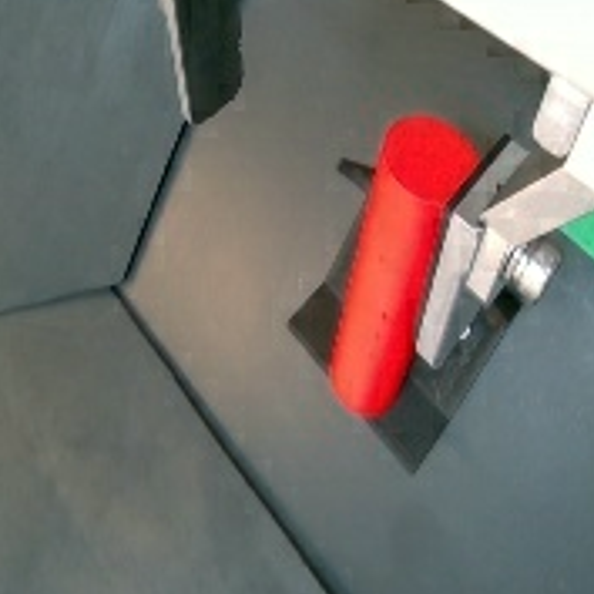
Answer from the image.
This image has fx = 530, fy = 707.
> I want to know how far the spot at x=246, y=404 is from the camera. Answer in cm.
45.5 cm
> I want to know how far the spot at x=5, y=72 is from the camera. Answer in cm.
42.6 cm
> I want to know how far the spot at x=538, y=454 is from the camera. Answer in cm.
34.6 cm
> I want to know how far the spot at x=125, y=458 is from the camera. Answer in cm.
45.4 cm
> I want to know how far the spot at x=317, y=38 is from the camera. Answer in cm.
40.2 cm
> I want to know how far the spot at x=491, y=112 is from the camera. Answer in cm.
34.7 cm
